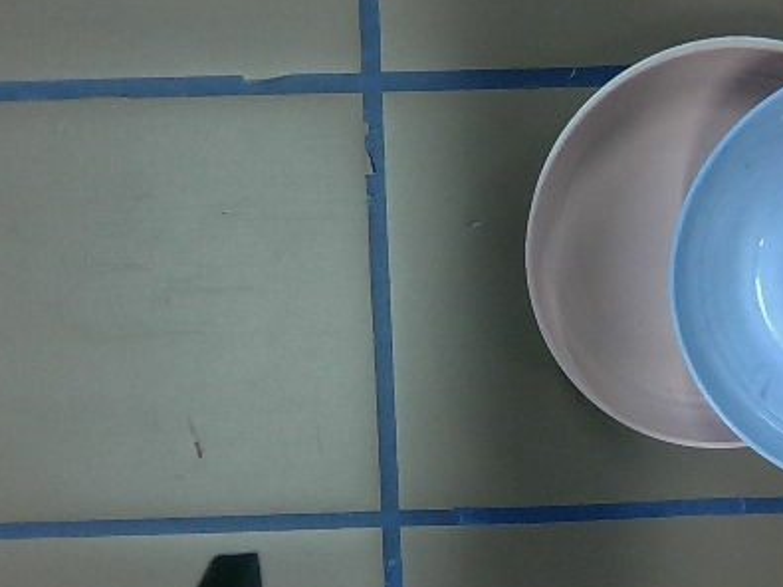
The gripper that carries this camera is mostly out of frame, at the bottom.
To center the pink plate located at x=625, y=161 on the tool axis, the gripper moves 2.6 inches right and 2.4 inches up.
Seen from the camera, the pink plate located at x=625, y=161 lies at a depth of 18.5 inches.
